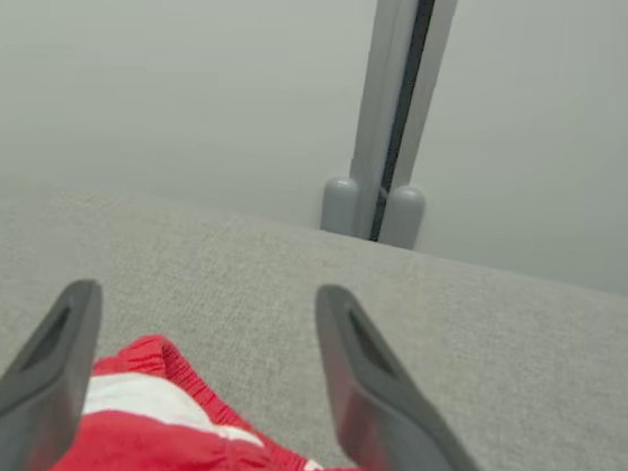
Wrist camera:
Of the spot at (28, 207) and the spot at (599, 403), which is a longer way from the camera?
the spot at (28, 207)
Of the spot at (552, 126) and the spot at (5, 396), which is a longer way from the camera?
the spot at (552, 126)
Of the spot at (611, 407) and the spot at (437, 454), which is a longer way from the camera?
the spot at (611, 407)
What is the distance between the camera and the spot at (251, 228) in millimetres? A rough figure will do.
~352mm
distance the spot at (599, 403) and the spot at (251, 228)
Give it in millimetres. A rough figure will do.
~206mm
